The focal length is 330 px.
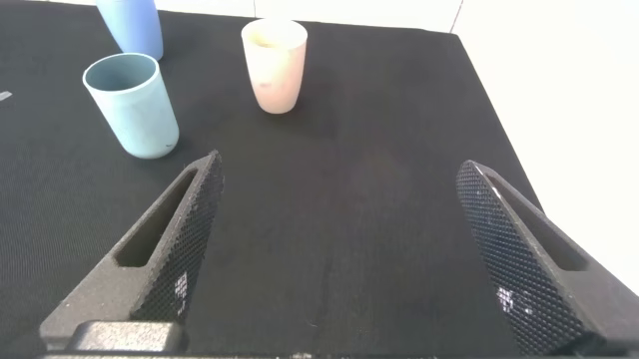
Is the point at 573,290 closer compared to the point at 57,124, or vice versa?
the point at 573,290

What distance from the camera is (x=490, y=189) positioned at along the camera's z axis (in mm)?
106

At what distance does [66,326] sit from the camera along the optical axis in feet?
0.21

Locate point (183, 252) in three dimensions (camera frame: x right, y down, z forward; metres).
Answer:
(-0.038, 0.020, 0.091)

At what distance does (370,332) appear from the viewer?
27.4cm

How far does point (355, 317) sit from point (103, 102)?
0.31m

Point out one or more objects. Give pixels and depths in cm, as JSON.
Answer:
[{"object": "cream-beige cup", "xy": [274, 65], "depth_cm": 38.4}, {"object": "teal cup", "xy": [132, 105], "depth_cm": 31.9}, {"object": "blue cup", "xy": [131, 24], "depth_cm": 45.1}]

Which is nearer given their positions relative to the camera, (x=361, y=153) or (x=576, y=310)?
(x=576, y=310)

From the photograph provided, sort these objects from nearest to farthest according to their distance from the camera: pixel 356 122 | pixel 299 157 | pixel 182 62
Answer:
pixel 299 157 → pixel 356 122 → pixel 182 62

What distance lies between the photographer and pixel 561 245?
3.43 inches

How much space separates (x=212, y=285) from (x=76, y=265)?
12.8cm

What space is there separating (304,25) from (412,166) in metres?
0.40

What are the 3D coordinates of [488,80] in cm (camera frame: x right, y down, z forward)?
(27.7, -16.6, 52.0)

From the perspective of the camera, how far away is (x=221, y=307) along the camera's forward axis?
0.918ft

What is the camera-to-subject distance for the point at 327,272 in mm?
306

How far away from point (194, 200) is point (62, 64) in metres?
0.57

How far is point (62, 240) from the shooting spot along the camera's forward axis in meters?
0.31

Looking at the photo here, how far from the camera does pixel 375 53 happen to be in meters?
0.58
